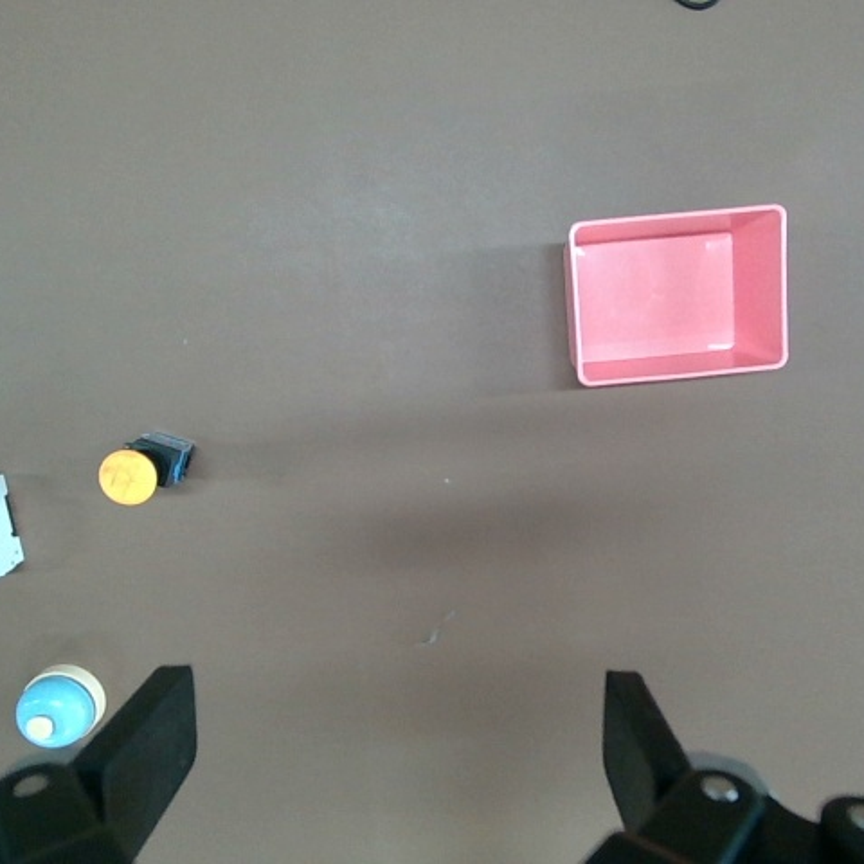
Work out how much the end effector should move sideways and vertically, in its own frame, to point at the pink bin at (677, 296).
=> right 0.186 m, up 0.122 m
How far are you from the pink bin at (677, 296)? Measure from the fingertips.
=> 0.443 m
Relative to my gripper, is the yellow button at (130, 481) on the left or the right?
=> left
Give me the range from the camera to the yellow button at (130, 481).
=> 0.473 m
